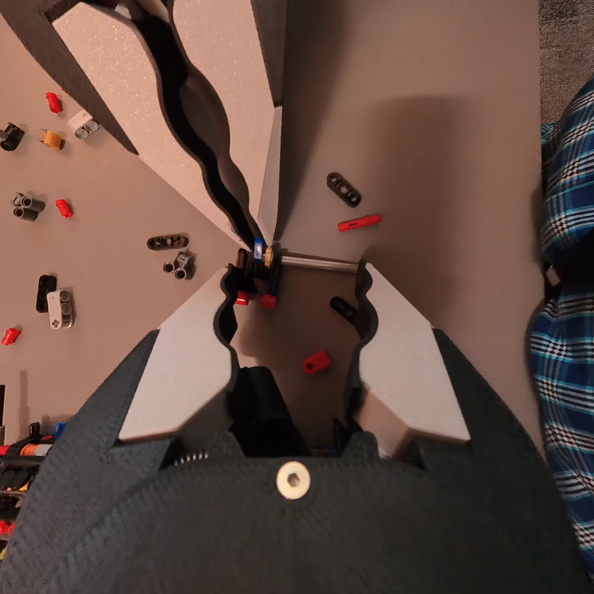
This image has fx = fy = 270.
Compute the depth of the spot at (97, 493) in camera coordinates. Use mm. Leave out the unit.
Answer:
51
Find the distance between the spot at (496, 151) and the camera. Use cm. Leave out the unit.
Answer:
14.6
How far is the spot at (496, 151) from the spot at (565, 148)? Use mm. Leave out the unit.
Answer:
28
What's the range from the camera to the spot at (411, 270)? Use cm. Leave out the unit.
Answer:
14.9
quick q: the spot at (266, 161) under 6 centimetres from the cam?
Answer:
no
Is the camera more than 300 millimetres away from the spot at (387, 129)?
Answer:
no
